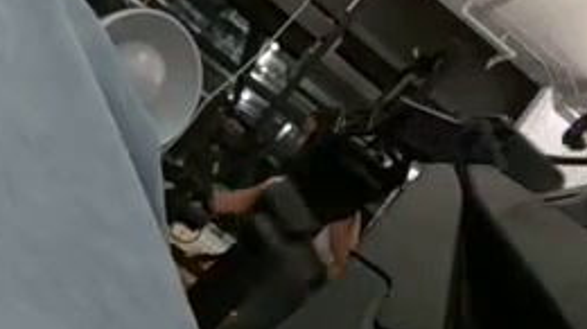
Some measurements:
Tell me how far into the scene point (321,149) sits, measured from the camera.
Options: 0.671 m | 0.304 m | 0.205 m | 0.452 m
0.671 m
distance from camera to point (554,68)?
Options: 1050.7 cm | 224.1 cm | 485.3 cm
485.3 cm
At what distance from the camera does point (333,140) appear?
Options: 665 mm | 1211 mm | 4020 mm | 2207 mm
665 mm
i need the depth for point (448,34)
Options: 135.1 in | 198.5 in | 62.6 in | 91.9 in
198.5 in
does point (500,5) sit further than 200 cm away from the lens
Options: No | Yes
Yes
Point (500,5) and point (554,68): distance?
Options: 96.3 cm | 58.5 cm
58.5 cm
